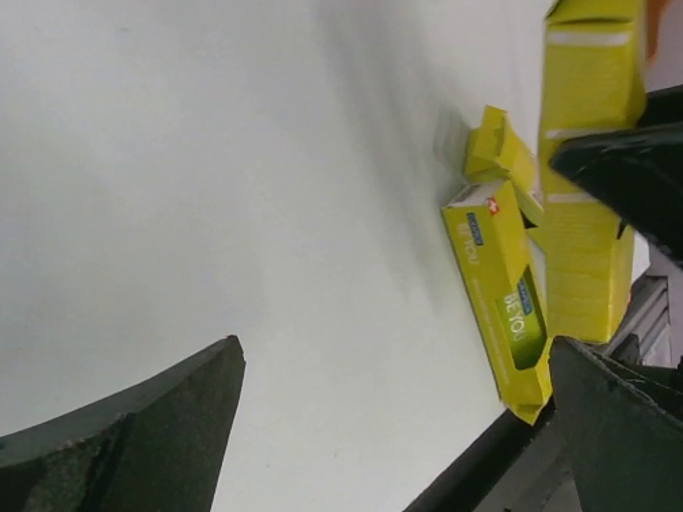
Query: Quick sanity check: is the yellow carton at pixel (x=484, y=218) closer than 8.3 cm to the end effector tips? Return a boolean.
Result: False
